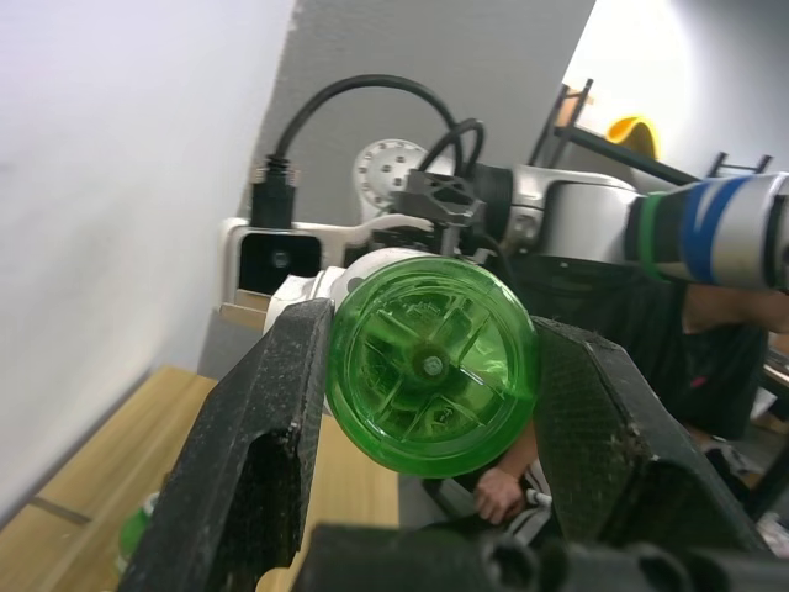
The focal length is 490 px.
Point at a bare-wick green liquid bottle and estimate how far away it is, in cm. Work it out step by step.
Pixel: (432, 389)
Endpoints: (422, 475), (444, 258)
Apparent size = sqrt((444 - 422)^2 + (475 - 258)^2) = 218 px
True size ≈ 4.4 cm
Depth = focal length * true size / apparent size = 490 * 4.4 / 218 = 9.9 cm
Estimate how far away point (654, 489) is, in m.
0.061
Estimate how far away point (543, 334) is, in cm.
9.5
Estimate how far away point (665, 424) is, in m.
0.065
